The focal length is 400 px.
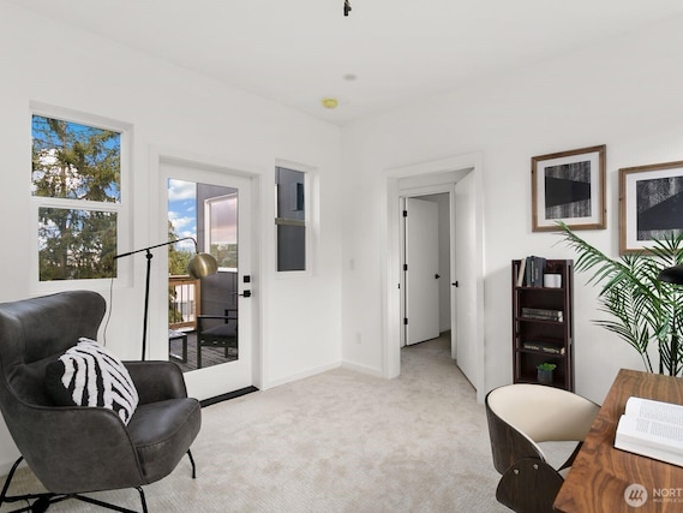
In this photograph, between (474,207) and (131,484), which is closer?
(131,484)

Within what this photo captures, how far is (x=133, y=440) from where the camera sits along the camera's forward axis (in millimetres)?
1709

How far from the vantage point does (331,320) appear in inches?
169

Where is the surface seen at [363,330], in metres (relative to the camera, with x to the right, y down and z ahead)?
(0.23, 0.79, 4.17)

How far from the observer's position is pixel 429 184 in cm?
428

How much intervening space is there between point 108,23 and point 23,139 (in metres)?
0.90

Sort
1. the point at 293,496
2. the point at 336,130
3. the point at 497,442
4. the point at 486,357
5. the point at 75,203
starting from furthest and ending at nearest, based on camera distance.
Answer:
the point at 336,130, the point at 486,357, the point at 75,203, the point at 293,496, the point at 497,442

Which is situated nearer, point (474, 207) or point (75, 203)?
point (75, 203)

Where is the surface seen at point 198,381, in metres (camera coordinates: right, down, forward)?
(-1.19, 1.04, 3.34)

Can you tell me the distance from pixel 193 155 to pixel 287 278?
1.40 m

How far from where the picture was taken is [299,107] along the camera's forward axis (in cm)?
388

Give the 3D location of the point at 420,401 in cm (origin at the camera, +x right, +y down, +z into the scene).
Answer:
(66, 121, 329)

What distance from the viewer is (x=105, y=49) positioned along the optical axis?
2.72 metres

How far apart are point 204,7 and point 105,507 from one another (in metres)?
2.76

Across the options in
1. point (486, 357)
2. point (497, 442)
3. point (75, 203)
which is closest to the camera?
point (497, 442)

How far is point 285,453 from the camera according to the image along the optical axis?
8.06 feet

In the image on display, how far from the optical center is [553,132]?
2928 millimetres

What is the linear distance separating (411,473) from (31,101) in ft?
10.3

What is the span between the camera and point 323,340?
13.8ft

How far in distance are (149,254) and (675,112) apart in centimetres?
355

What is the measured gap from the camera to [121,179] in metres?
2.86

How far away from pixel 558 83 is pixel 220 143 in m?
2.68

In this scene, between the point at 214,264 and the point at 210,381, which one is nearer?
the point at 214,264
